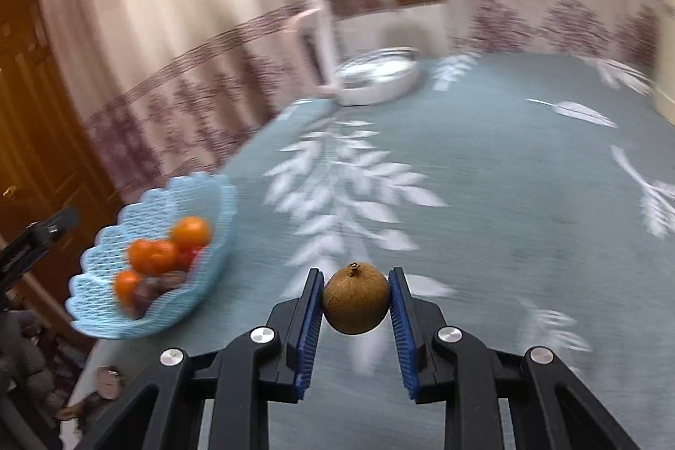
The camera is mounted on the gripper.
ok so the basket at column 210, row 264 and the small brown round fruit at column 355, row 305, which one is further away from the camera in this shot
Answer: The basket, by depth.
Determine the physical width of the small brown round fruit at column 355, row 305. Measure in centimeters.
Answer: Just about 2.8 centimeters.
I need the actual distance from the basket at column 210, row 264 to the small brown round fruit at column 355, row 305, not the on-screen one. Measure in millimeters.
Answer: Around 150 millimeters.
